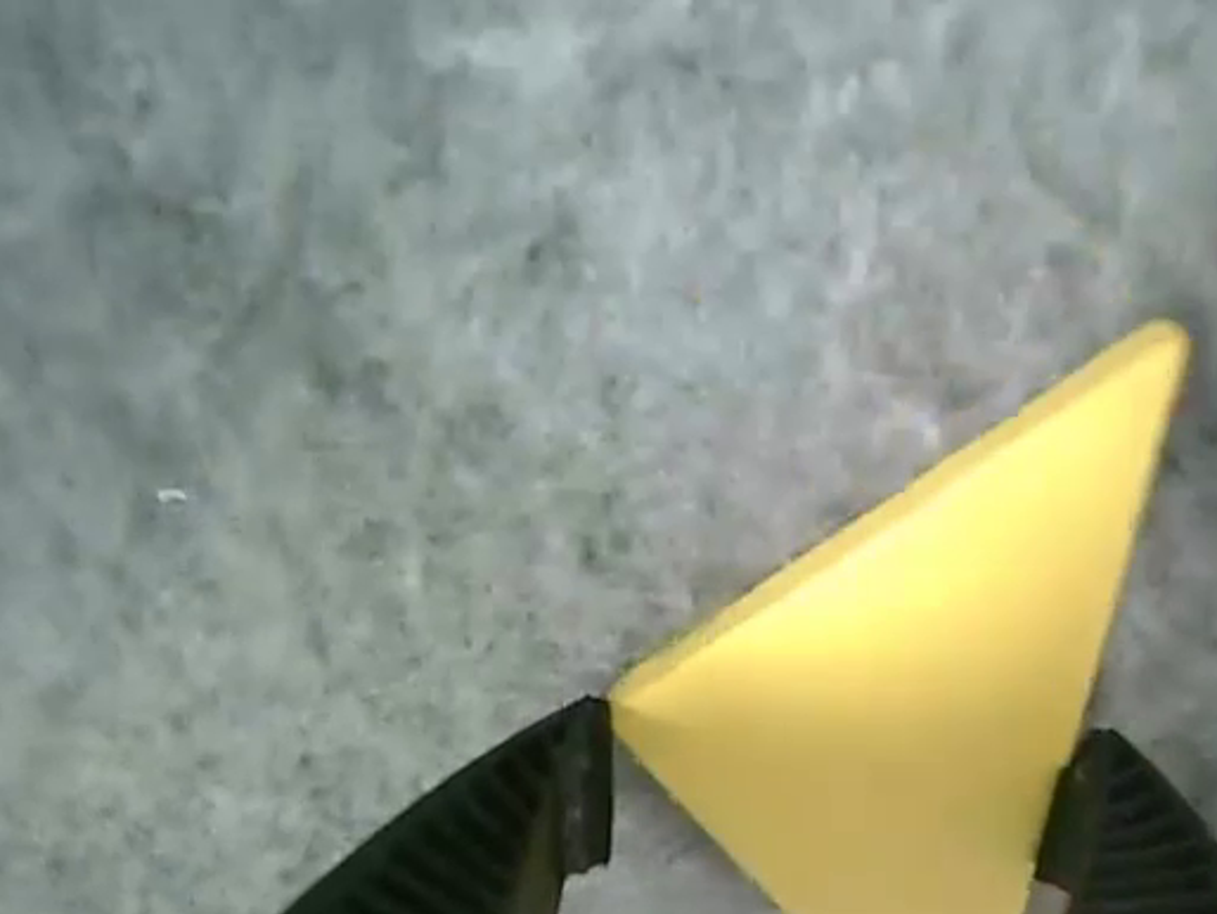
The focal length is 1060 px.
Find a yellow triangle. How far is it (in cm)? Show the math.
Pixel: (863, 728)
Edges: (735, 606), (1084, 712)
Span in pixels = √((1084 - 735)² + (712 - 606)²) = 365 px
True span ≈ 3.9 cm
Distance = focal length × true span / span in pixels = 1060 × 3.9 / 365 = 11.3 cm
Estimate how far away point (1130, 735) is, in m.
0.13
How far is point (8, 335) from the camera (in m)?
0.10
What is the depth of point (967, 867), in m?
0.12
